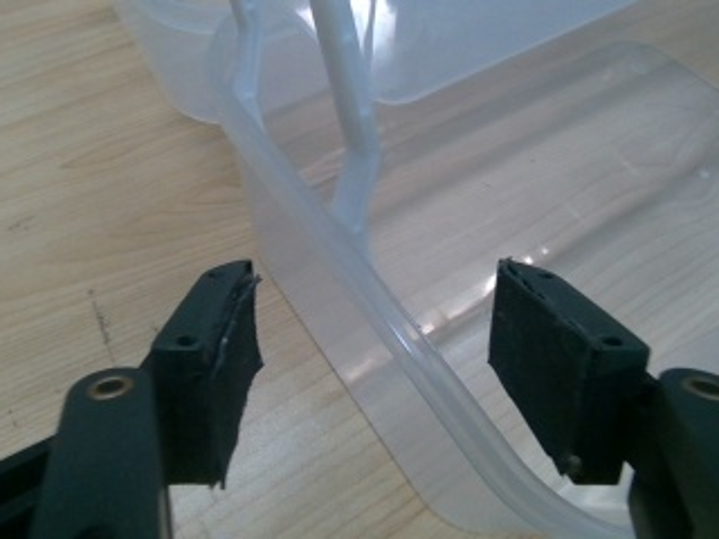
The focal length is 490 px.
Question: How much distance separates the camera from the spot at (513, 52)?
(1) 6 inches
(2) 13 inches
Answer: (2) 13 inches

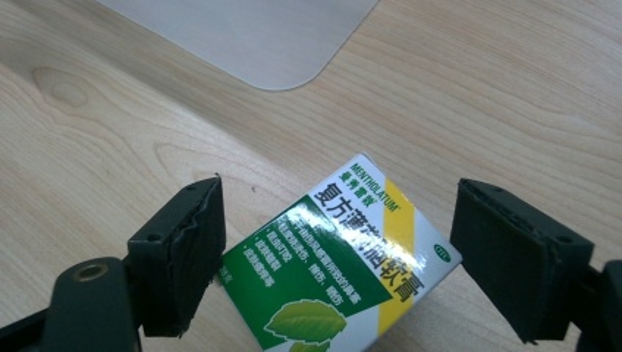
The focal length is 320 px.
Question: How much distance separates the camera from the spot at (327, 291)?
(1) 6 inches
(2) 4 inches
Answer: (2) 4 inches

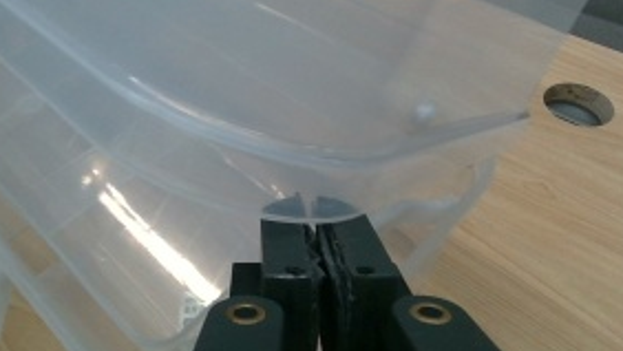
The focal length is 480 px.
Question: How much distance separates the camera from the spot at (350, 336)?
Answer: 3 inches.

